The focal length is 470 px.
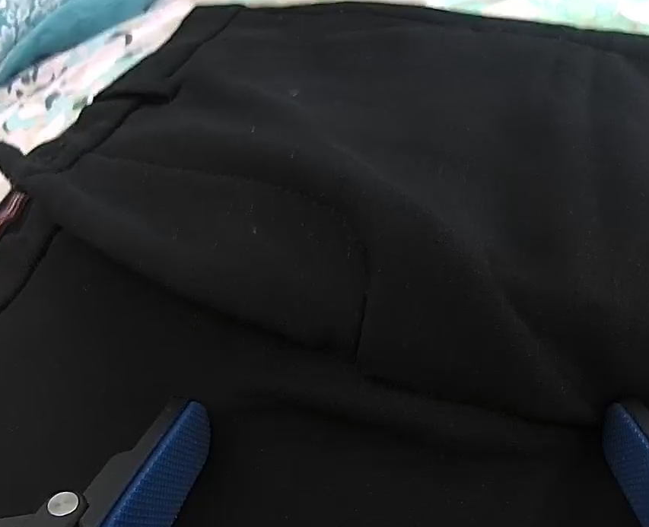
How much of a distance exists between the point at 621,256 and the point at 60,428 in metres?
0.16

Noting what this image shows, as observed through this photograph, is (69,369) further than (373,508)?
Yes

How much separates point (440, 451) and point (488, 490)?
14 millimetres

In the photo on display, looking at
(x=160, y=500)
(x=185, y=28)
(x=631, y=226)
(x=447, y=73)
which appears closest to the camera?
(x=160, y=500)

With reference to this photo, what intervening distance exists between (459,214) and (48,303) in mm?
131

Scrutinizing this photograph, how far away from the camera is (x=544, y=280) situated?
0.10 m

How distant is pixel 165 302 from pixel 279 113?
0.07 metres

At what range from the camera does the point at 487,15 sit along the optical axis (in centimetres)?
20.3

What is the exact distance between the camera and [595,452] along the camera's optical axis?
0.286 feet

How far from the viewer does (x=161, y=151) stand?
0.471ft

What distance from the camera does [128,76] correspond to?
0.21m

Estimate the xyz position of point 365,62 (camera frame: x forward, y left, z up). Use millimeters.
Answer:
(180, -15, 83)

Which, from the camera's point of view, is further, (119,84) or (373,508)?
(119,84)

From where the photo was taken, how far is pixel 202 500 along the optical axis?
98mm

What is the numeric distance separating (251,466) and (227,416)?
1.4 centimetres

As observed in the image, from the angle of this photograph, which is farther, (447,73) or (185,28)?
(185,28)

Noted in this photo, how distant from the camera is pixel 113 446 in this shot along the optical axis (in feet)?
0.35

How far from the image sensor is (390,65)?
6.92 inches

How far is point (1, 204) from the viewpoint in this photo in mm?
184

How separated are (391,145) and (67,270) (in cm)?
11.5

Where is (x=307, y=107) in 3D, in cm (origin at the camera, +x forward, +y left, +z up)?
(15.9, 0.7, 5.5)

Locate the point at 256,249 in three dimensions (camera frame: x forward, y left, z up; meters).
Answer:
(0.114, 0.017, 0.004)

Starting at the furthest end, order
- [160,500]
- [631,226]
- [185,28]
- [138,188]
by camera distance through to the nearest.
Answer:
[185,28], [138,188], [631,226], [160,500]
